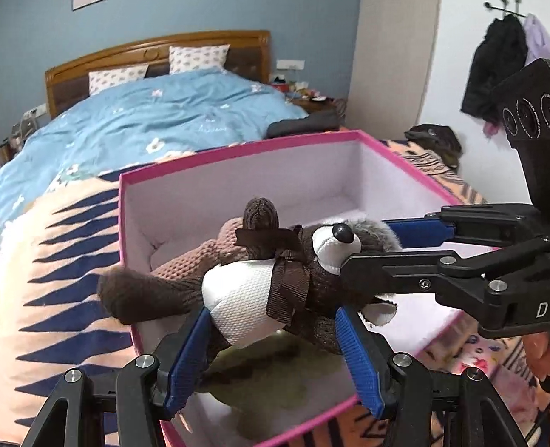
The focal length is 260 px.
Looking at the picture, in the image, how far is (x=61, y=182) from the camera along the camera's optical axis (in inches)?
19.32

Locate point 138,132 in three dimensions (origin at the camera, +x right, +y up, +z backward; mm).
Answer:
(-463, 320, -772)

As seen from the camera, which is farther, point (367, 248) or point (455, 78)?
point (455, 78)

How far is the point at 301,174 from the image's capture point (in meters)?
0.34

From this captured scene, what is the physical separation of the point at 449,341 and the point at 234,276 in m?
0.18

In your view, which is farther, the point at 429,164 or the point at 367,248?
the point at 429,164

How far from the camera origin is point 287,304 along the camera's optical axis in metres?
0.11

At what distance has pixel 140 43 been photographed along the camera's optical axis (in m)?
1.38

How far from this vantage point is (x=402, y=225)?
5.26 inches

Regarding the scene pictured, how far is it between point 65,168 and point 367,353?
851 mm

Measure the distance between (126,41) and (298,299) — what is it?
2162 mm

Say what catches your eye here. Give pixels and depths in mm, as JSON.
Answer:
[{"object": "open pink box", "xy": [239, 156], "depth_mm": 287}, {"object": "dark brown plush bear", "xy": [256, 296], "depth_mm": 109}]

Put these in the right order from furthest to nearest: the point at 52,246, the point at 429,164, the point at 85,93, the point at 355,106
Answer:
the point at 355,106, the point at 85,93, the point at 429,164, the point at 52,246

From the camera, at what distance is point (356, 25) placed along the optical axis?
1.79 m

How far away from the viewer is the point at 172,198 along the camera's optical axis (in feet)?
0.92

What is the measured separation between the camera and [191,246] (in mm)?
306

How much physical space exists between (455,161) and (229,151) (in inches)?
62.75

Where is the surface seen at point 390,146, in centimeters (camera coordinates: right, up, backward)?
(28.9, 19.7, -59.9)
